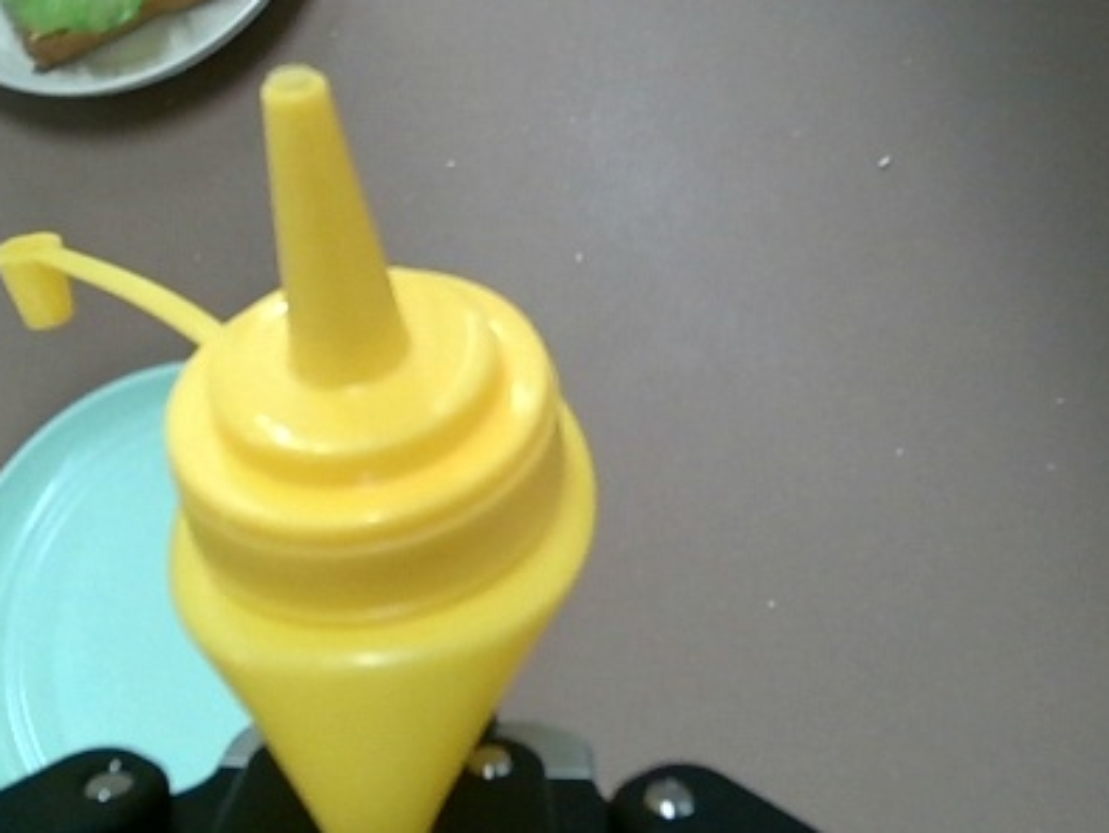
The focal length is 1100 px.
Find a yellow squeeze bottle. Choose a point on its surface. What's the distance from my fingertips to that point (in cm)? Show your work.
Where the fingertips would meet: pixel (437, 682), depth ≈ 16.4 cm
Yellow squeeze bottle: pixel (385, 484), depth ≈ 9.3 cm
Forward = object depth − fingertip depth = 9.3 − 16.4 = -7.1 cm
Right of the fingertips ≈ 0.0 cm
Down from the fingertips ≈ -4.3 cm
Distance = √(forward² + right² + down²) = √((-7.1)² + 0.0² + (-4.3)²) = 8.3 cm
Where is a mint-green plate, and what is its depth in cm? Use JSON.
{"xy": [66, 653], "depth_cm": 41.4}
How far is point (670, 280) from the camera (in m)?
0.428
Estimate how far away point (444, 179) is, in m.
0.458
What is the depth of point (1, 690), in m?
0.407
